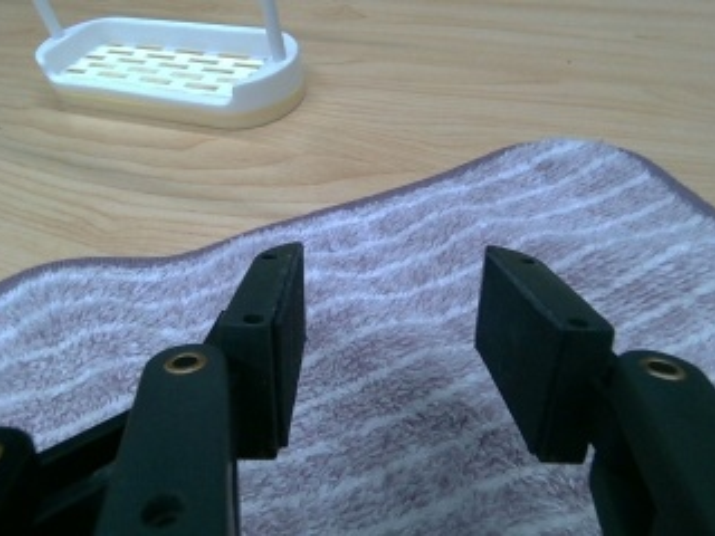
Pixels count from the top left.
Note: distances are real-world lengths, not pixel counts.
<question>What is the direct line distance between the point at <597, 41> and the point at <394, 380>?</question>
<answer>25.8 centimetres</answer>
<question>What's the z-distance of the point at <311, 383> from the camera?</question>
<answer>15.8 centimetres</answer>
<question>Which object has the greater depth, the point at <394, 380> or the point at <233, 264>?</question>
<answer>the point at <233, 264></answer>
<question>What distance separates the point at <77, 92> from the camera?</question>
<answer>28.0 centimetres</answer>
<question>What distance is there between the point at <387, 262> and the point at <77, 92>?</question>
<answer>22.1 centimetres</answer>
